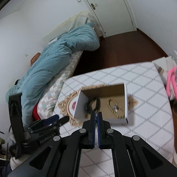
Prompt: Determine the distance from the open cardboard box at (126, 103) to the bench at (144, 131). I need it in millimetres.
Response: 116mm

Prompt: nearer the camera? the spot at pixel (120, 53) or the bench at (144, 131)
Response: the bench at (144, 131)

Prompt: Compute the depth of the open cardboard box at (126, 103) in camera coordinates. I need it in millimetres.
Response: 215mm

